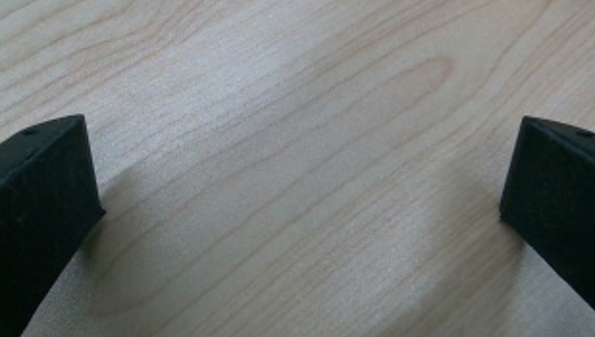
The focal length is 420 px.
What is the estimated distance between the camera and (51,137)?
6.7 cm

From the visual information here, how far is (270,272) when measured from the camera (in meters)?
0.091

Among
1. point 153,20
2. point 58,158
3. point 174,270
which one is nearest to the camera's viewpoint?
point 58,158

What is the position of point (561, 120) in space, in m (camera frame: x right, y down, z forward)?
(0.066, -0.012, 0.108)

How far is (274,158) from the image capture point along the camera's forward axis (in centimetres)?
10.0

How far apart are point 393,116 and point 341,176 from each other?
0.069ft

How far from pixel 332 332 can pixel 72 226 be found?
0.055 metres

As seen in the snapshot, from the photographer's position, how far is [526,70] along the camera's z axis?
112 millimetres

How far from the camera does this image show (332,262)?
0.304 feet

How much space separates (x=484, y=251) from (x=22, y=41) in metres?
0.126

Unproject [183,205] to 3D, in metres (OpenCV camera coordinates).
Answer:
(-0.026, 0.008, 0.095)

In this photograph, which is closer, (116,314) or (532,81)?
(116,314)

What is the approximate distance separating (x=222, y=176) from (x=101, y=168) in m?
0.029

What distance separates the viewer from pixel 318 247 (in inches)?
3.69

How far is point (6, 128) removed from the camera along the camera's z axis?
0.097 m

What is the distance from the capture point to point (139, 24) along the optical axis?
11.0cm

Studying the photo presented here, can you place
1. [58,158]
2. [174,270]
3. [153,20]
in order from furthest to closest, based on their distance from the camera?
[153,20], [174,270], [58,158]

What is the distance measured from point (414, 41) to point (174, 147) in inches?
2.73

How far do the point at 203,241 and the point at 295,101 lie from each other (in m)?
0.041

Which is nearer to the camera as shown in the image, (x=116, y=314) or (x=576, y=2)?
(x=116, y=314)

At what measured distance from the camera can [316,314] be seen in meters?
0.089

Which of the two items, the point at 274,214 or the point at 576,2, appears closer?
the point at 274,214

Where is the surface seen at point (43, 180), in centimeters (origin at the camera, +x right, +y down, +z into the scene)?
(-4.0, 0.2, 6.4)
